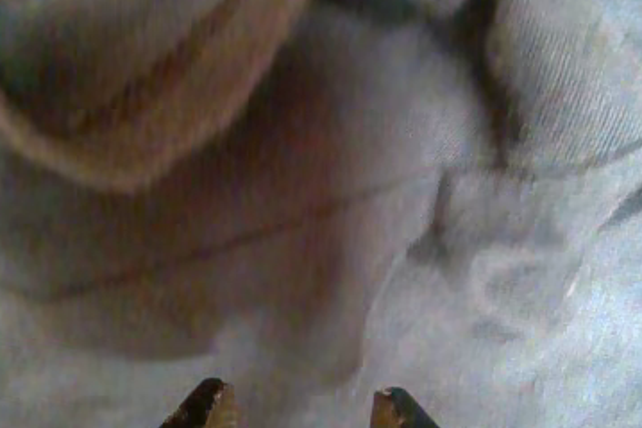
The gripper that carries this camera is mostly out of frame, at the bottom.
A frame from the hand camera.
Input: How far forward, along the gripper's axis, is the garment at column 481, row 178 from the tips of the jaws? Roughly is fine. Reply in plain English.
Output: In the gripper's forward direction, the gap from the tips to the garment at column 481, row 178 measures 4 cm.
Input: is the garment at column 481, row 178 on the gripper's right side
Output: yes
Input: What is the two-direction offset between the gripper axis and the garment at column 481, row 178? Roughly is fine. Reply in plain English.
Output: To center the garment at column 481, row 178 on the tool axis, the gripper moves 4 cm to the right and 2 cm up.
